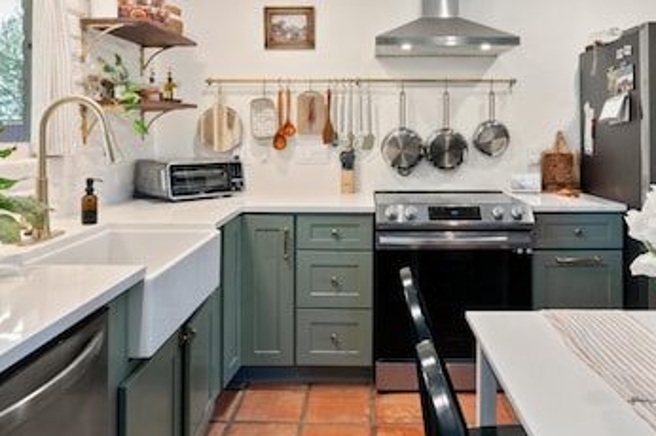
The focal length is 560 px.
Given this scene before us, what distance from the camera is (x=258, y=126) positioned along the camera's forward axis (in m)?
3.36

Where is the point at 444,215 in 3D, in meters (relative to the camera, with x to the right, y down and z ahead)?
(0.58, -0.02, 2.72)

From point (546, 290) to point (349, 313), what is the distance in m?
0.98

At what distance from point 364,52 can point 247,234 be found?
1.34 m

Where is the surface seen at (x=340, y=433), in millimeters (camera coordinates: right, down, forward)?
(61, 895, 2460)

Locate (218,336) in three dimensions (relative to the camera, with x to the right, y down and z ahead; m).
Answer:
(-0.46, 0.50, 2.50)

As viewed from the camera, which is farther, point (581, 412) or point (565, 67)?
point (565, 67)

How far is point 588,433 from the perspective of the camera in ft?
3.03

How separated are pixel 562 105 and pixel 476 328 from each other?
228 cm

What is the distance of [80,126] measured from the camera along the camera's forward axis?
97.3 inches

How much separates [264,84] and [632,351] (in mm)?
2582

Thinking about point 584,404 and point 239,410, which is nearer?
point 584,404

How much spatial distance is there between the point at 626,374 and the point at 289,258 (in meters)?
1.84

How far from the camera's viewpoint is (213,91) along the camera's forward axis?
3.37 metres

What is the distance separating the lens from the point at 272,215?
2.79 metres

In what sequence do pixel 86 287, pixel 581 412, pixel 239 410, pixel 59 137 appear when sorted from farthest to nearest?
pixel 239 410, pixel 59 137, pixel 86 287, pixel 581 412

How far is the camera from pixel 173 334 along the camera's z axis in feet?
5.89

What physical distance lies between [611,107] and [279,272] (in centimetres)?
187

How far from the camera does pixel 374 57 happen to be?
3.28m

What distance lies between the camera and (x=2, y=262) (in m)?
1.60

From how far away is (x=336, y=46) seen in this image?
329 cm

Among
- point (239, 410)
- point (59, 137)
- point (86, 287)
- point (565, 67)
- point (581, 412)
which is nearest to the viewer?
point (581, 412)
